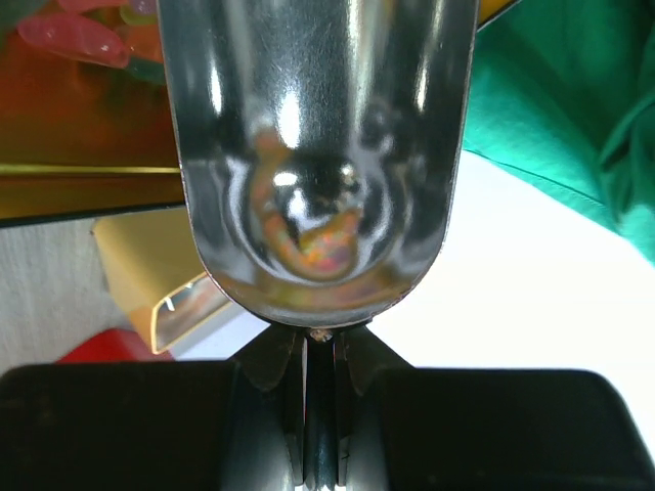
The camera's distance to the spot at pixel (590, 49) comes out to 0.222 m.
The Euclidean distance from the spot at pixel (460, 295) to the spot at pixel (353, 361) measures 0.565 m.
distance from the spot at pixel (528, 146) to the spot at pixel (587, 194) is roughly 0.041 m
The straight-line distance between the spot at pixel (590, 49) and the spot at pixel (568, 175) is 0.078 m.
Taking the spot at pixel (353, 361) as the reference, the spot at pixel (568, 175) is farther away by 0.130 m.
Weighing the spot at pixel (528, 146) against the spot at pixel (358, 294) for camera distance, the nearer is the spot at pixel (358, 294).
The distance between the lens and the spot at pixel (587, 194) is 0.207 m.
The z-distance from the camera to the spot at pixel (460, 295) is 0.605 m.
